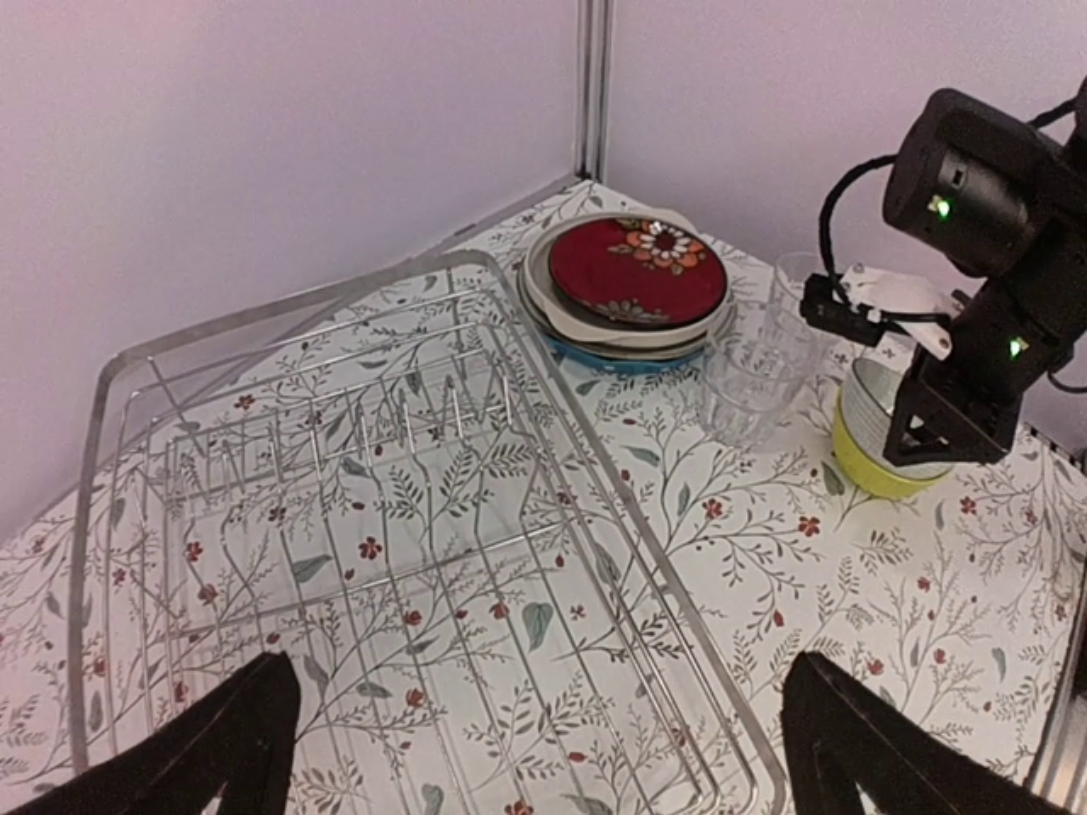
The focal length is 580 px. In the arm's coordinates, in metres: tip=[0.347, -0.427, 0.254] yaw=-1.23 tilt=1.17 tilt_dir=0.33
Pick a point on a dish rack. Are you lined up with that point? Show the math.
Dish rack: at (379, 496)
Spot straight below the gripper: (533, 782)
Error right in the image: about -0.113 m
Error up in the image: about 0.194 m
Image right, in the arm's axes = (cos(yaw), sin(yaw)) = (cos(-1.23), sin(-1.23)) = (0.334, -0.942)
Image up, in the arm's axes = (-sin(yaw), cos(yaw)) = (0.942, 0.334)
Move = error right * image right + error up * image up = -0.113 * (0.334, -0.942) + 0.194 * (0.942, 0.334) = (0.145, 0.171) m
Target = tip + move = (0.347, -0.427) + (0.145, 0.171) = (0.492, -0.256) m
Length of the move = sqrt(0.145^2 + 0.171^2) = 0.224 m
Lined up (within 0.02 m)? 0.224 >= 0.02, so no
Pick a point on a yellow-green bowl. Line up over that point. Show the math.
Yellow-green bowl: at (867, 474)
Spot straight below the gripper: (533, 782)
Error right in the image: about 0.241 m
Error up in the image: about 0.184 m
Image right, in the arm's axes = (cos(yaw), sin(yaw)) = (cos(-1.23), sin(-1.23)) = (0.334, -0.942)
Image up, in the arm's axes = (-sin(yaw), cos(yaw)) = (0.942, 0.334)
Move = error right * image right + error up * image up = 0.241 * (0.334, -0.942) + 0.184 * (0.942, 0.334) = (0.254, -0.166) m
Target = tip + move = (0.347, -0.427) + (0.254, -0.166) = (0.601, -0.593) m
Length of the move = sqrt(0.254^2 + (-0.166)^2) = 0.303 m
Lined up before the move (within 0.02 m)? 0.303 >= 0.02, so no
